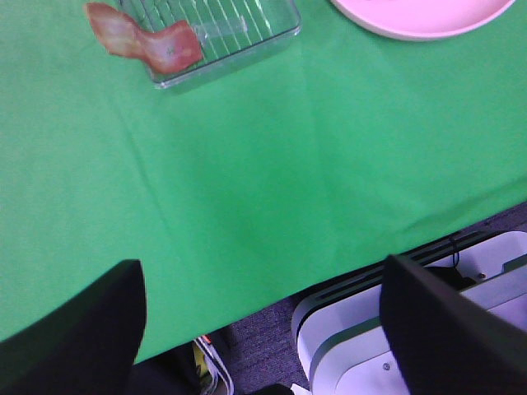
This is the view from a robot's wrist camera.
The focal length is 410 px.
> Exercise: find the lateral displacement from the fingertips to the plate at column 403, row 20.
Just about 0.132 m right.
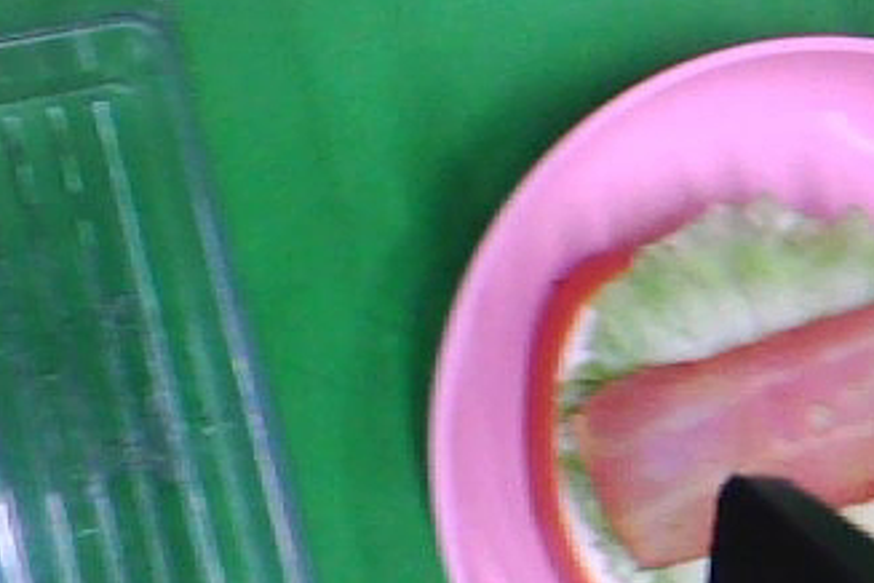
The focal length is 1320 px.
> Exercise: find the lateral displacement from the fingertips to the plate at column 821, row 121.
Just about 0.141 m right.
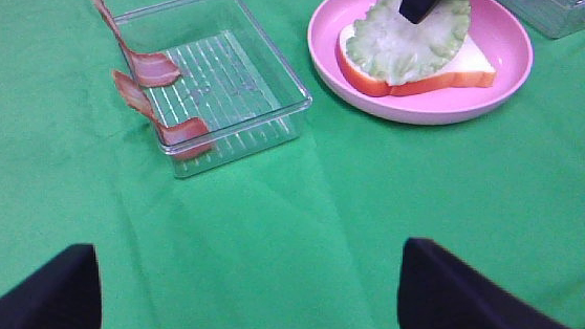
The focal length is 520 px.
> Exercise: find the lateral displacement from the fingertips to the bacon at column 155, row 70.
Just about 0.088 m left.
